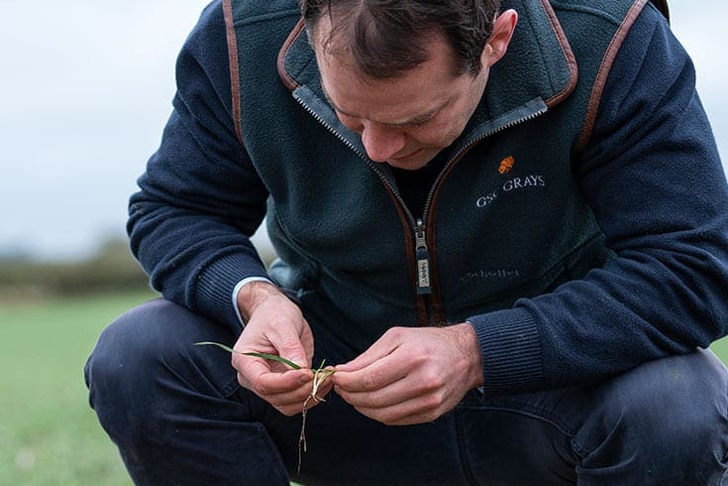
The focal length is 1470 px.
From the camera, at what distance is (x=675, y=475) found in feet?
8.57

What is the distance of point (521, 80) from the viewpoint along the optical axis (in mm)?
2799

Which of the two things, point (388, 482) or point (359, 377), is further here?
point (388, 482)

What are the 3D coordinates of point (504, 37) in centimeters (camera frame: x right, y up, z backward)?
(26, 38, -275)

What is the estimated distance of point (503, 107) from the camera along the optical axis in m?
2.80

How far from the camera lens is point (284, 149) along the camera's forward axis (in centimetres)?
297

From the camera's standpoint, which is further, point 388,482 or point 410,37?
point 388,482

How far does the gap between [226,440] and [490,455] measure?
54 centimetres

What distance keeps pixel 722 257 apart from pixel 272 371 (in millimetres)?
851

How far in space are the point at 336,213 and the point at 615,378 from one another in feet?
2.11

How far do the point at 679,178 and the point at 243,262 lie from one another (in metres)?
0.87

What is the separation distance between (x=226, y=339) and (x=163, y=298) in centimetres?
17

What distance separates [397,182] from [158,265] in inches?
20.6

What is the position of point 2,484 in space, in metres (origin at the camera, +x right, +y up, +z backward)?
(-1.69, -1.13, -6.79)

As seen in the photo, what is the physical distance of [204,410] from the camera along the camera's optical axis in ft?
9.25

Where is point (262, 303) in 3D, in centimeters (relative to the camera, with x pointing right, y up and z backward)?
(-19, -12, -282)

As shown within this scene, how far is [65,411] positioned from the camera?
9.92 m

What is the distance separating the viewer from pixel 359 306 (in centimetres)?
306

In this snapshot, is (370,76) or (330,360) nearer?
(370,76)

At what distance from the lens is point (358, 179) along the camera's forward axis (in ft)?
9.62

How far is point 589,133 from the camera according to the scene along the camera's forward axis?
281 cm
